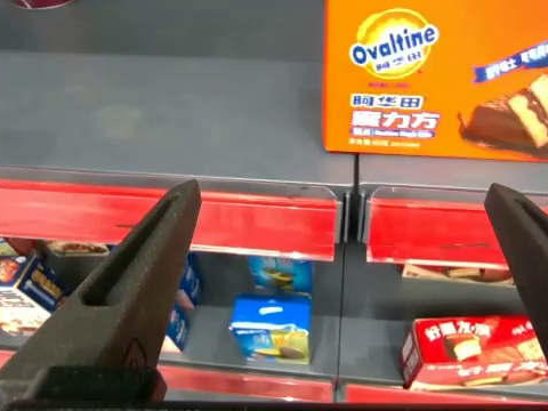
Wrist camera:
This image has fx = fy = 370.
Picture the camera frozen in place: which way must the red waffle box at [464, 352] move to reach the horizontal centre of the image?
A. left
B. right

A

Which way along the image's horizontal axis does the blue pack need to go to meet the red waffle box at [464, 352]? Choose left or right.
A. left
B. right

B

Does the blue pack have a width below 4 centimeters?
A. Yes
B. No

B

